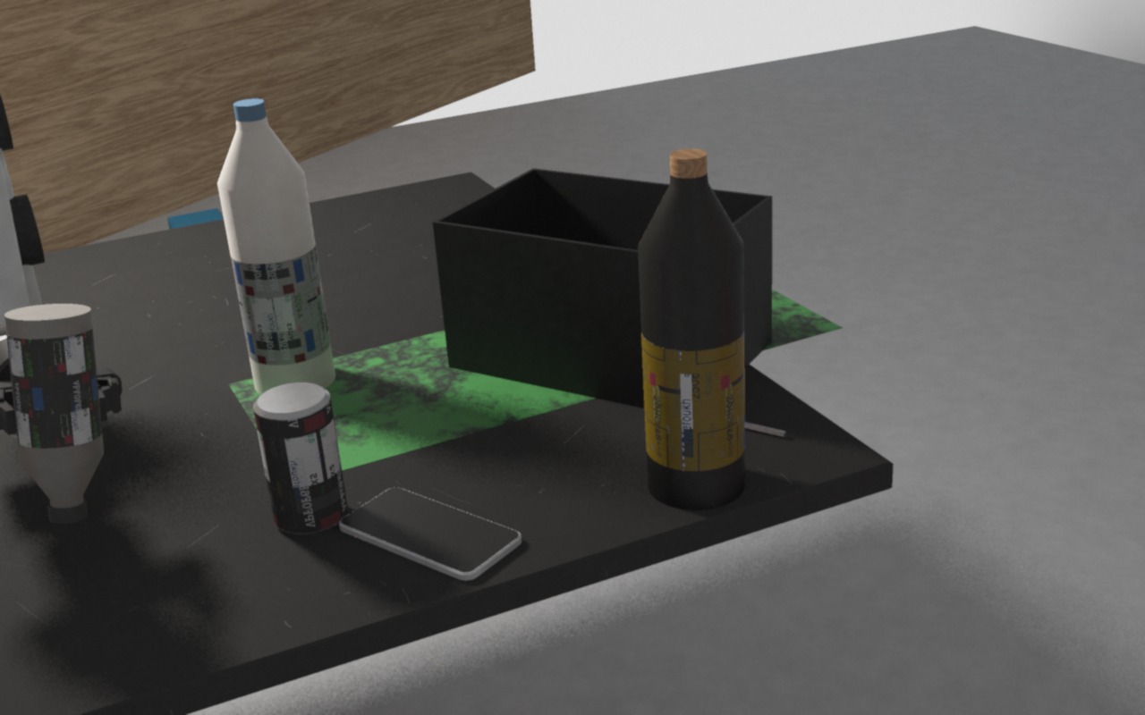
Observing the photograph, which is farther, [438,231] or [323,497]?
[438,231]

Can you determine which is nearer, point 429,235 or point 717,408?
point 717,408

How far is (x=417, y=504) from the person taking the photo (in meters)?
1.180

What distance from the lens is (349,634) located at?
1029 millimetres

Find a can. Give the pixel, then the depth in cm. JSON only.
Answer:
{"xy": [301, 458], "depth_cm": 112.3}

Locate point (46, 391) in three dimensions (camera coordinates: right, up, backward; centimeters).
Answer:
(-41.6, -2.7, -104.1)

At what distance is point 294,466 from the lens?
1126 mm

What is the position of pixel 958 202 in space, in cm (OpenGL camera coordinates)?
(133.5, 53.7, -455.0)

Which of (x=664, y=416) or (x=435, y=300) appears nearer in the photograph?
(x=664, y=416)

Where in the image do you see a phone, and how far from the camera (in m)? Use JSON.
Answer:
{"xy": [431, 533], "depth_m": 1.135}

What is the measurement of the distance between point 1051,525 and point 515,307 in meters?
1.752

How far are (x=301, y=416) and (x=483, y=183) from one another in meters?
1.010

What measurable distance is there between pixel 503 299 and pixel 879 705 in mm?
1247

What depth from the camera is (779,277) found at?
4029 mm

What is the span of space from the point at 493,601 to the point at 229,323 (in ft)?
2.240

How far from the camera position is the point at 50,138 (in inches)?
177.32

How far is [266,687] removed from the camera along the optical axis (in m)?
1.015

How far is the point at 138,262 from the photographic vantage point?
6.002 feet

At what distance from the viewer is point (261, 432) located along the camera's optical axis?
1123 millimetres
